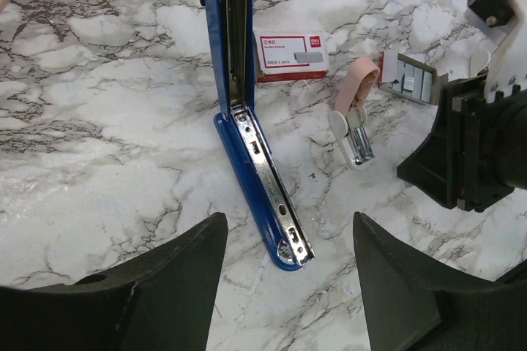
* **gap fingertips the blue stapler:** 13.7 cm.
